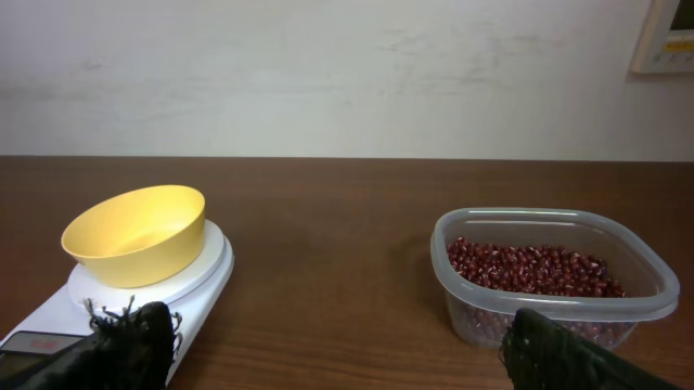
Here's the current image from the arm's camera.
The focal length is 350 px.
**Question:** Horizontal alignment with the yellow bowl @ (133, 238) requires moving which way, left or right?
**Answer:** left

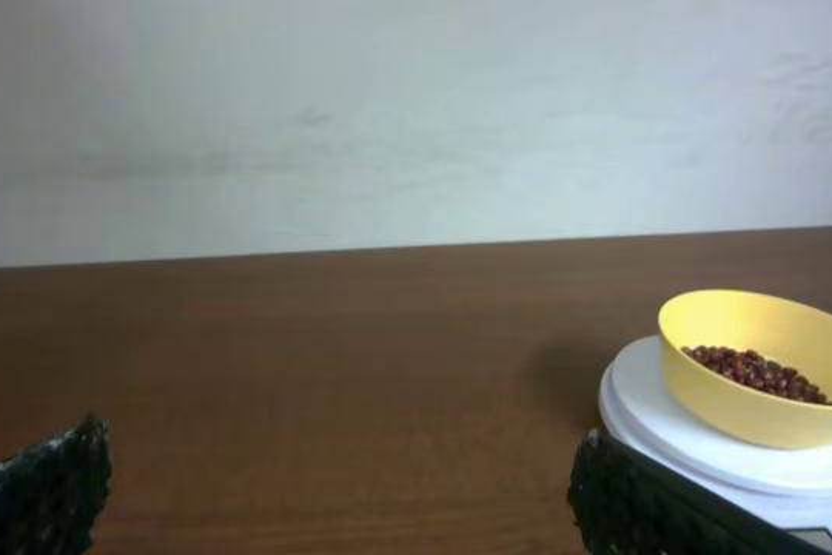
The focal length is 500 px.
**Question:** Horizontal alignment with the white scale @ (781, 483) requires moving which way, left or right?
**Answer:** right

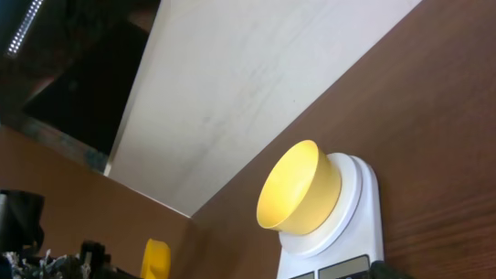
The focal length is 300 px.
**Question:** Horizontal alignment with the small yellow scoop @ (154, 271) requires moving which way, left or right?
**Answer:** left

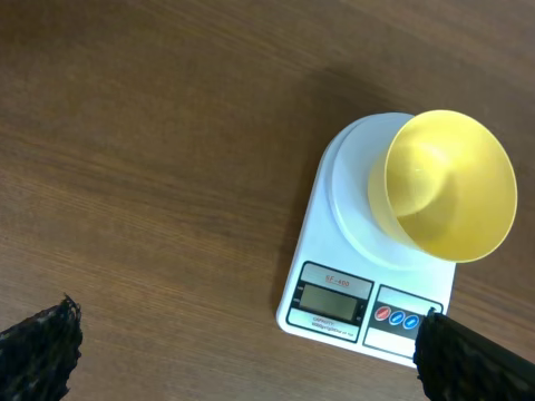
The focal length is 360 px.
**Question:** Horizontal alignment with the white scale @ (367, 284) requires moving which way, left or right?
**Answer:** right

